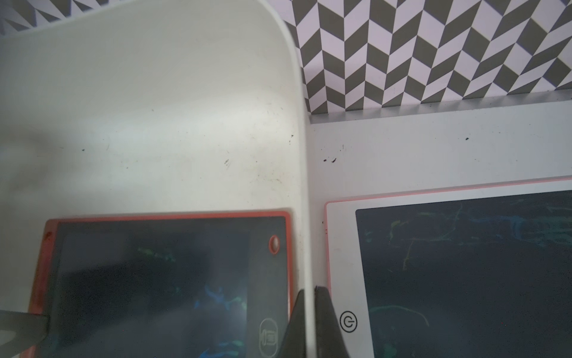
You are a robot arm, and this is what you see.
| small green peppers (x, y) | no small green peppers in view |
